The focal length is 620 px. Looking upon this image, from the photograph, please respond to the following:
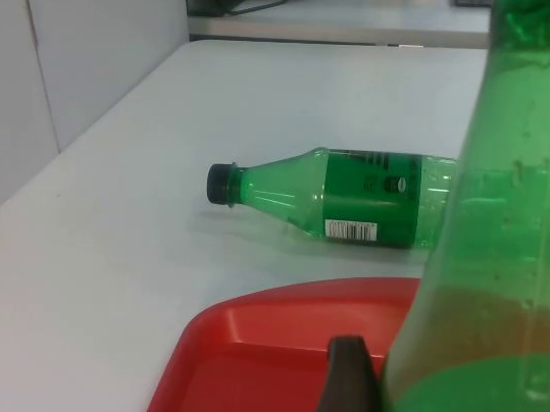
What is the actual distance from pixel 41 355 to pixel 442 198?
0.247 meters

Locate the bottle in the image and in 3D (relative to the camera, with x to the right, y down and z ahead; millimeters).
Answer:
(497, 260), at (28, 7, 80)

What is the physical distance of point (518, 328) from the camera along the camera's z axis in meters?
0.077

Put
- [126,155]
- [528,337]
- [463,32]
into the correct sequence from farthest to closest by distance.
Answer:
[463,32], [126,155], [528,337]

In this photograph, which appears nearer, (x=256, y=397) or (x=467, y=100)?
(x=256, y=397)

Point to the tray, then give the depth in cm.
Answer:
(272,360), 32.6 cm

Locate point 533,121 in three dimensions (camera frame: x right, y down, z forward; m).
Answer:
(0.032, -0.011, 0.079)

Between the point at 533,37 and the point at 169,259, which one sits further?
the point at 169,259

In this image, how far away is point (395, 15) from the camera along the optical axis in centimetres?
107.7

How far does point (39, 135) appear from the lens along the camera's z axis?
1.718ft

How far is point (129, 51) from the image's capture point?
688 mm

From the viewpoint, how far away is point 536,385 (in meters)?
0.075

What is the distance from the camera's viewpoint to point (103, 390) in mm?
316

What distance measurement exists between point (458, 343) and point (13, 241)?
0.410 metres

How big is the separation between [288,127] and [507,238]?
52.2 centimetres

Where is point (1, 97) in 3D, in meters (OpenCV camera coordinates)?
(-0.203, -0.081, 0.470)

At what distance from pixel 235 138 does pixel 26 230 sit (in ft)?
0.681

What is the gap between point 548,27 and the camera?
7.8cm

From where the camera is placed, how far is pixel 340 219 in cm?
39.7
